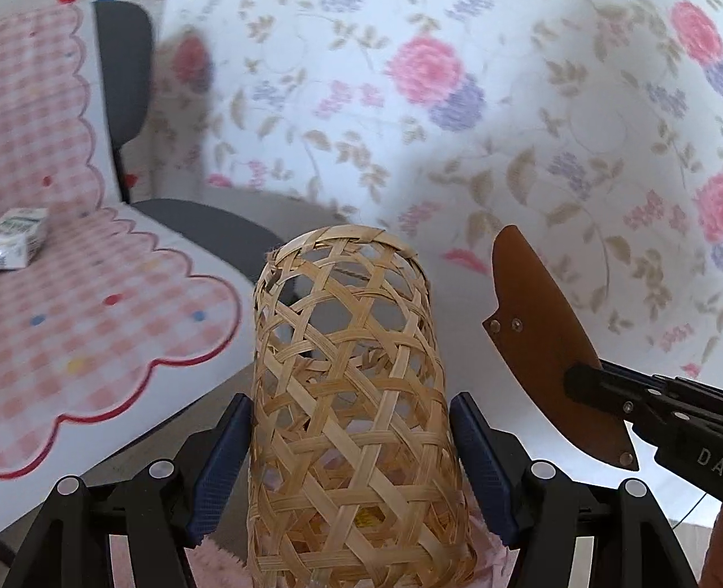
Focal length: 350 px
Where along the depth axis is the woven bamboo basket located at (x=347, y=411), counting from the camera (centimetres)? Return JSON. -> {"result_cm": 9.3}
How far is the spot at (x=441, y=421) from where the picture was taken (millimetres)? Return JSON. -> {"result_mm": 101}
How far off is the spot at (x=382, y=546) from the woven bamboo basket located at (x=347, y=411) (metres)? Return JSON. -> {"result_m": 0.039}
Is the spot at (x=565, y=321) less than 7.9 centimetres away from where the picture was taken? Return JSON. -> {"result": false}
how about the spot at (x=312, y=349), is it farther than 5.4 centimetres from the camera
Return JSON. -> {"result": true}
